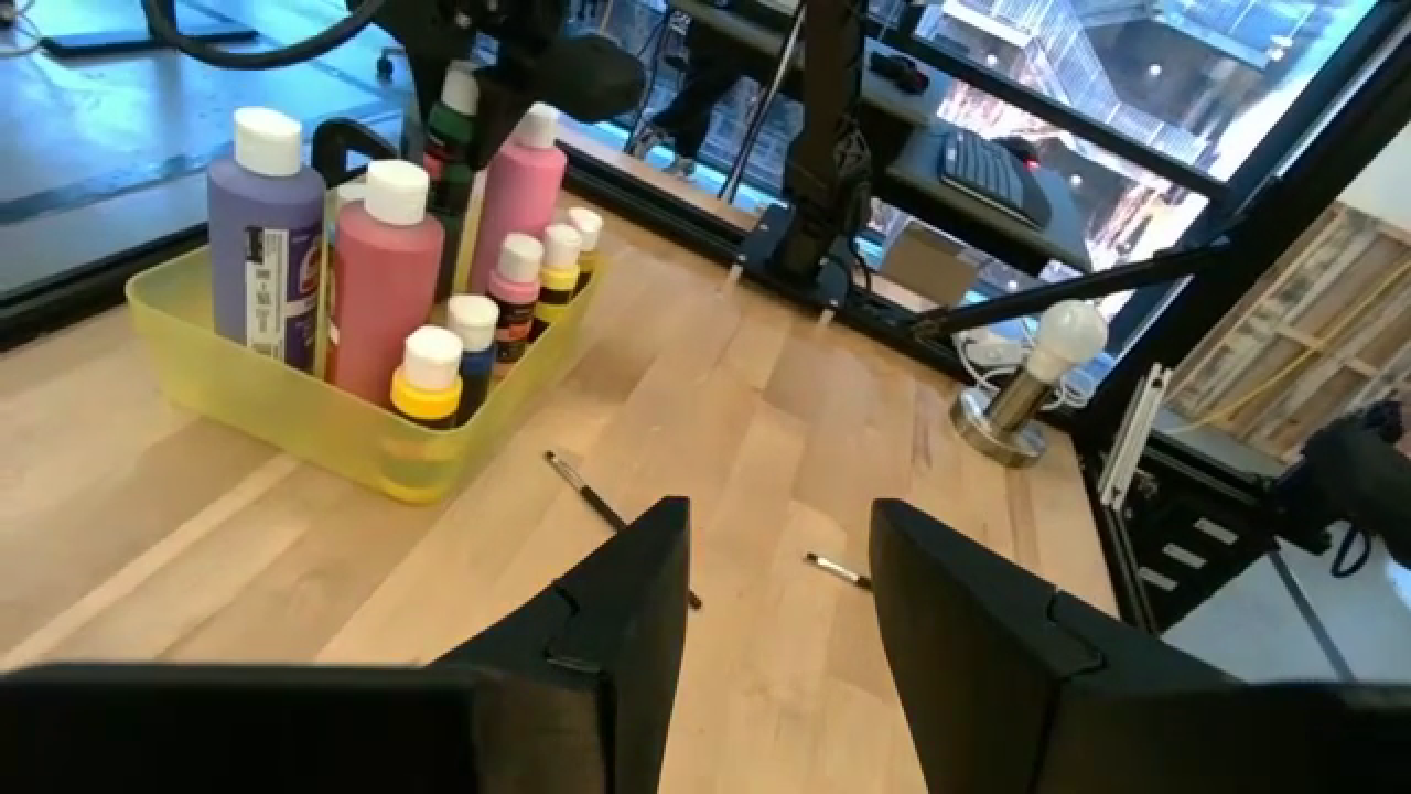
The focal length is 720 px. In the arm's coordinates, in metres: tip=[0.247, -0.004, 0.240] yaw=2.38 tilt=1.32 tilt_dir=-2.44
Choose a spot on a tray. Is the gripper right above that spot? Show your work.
Tray: pixel (243, 378)
Where the gripper would land: below the image
Error right in the image: about -0.185 m
Error up in the image: about 0.220 m
Image right, in the arm's axes = (cos(yaw), sin(yaw)) = (cos(2.38), sin(2.38)) = (-0.724, 0.690)
Image up, in the arm's axes = (-sin(yaw), cos(yaw)) = (-0.690, -0.724)
Move = error right * image right + error up * image up = -0.185 * (-0.724, 0.690) + 0.220 * (-0.690, -0.724) = (-0.018, -0.287) m
Target = tip + move = (0.247, -0.004) + (-0.018, -0.287) = (0.229, -0.291) m
Length of the move = sqrt((-0.018)^2 + (-0.287)^2) = 0.288 m
Lined up (within 0.02 m)? 0.288 >= 0.02, so no
